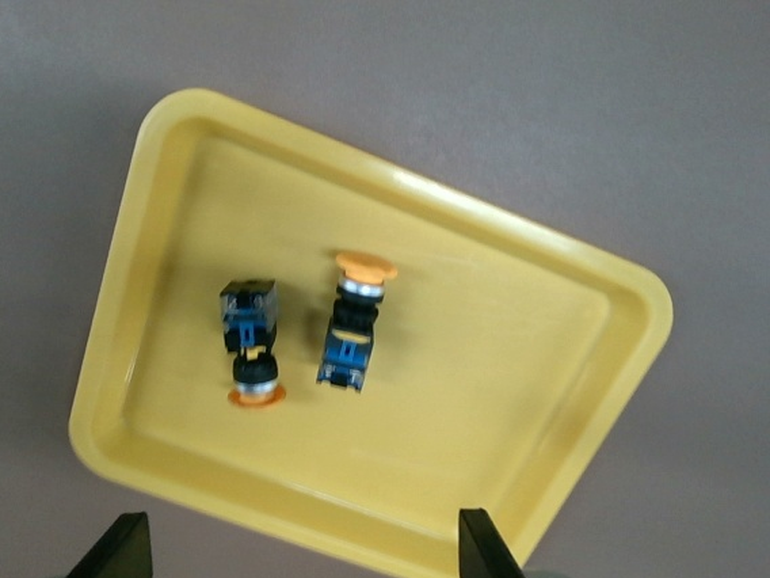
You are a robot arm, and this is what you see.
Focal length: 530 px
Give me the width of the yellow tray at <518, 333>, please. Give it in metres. 0.329 metres
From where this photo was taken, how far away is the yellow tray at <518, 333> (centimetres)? 34.6 centimetres
